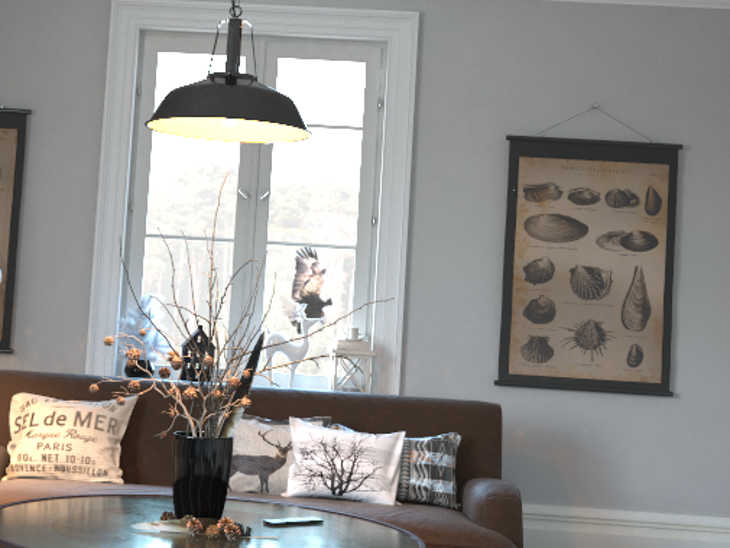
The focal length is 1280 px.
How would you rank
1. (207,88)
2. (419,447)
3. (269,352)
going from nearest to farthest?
(207,88), (419,447), (269,352)

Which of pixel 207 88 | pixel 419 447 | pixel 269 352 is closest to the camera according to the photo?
pixel 207 88

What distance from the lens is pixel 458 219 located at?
5.93 m

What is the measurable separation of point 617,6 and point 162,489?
3043 mm

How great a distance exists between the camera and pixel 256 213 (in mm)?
5937

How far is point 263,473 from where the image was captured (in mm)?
4987

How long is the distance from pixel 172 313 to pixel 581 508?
2.04m

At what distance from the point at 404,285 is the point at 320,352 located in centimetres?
49

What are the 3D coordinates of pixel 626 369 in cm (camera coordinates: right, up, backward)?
(116, -42, -590)

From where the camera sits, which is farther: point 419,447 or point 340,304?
point 340,304

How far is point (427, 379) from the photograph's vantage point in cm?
590

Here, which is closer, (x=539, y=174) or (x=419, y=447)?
(x=419, y=447)

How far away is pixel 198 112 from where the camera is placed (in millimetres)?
3580

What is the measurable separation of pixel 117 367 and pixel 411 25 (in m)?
2.09

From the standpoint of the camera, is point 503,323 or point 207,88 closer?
point 207,88

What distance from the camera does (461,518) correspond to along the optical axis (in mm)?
4781

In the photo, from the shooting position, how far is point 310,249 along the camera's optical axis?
5946 mm

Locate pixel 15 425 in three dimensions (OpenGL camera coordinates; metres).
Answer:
(-1.41, -0.61, -5.09)

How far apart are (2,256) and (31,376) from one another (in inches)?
31.4

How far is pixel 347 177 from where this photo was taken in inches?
235

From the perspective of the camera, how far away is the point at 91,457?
4.97m

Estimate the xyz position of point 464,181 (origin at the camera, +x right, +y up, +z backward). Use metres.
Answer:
(0.45, 0.43, -5.94)

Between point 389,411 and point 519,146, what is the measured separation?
143 cm
